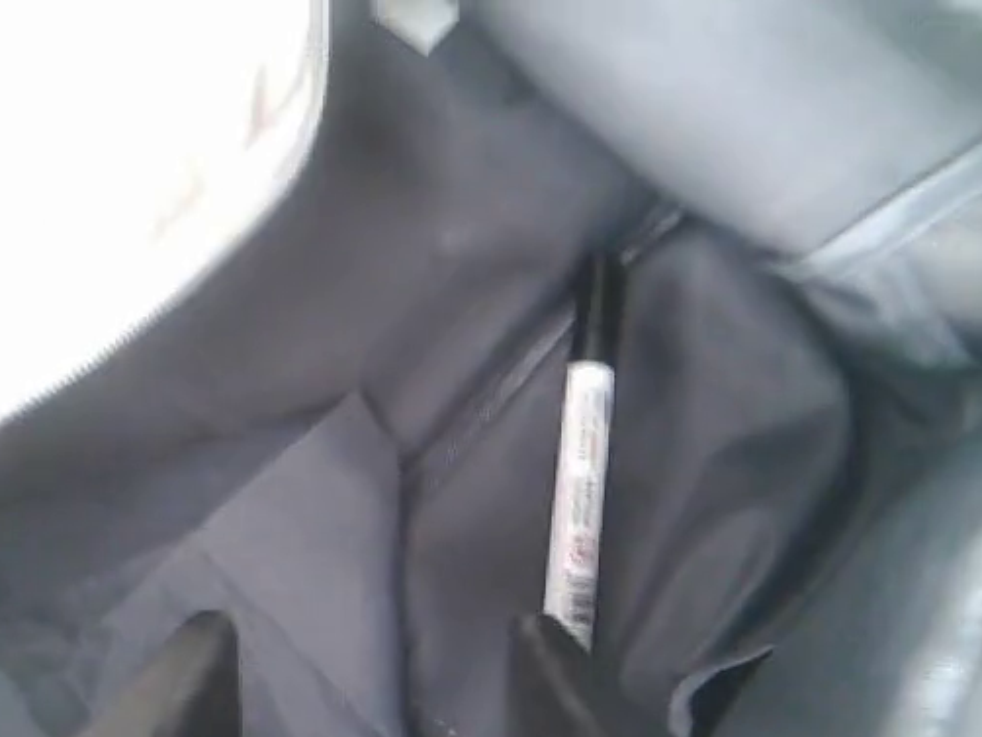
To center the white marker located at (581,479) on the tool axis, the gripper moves 5.6 cm right and 3.1 cm down.
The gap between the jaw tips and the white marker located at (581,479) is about 14.7 cm.
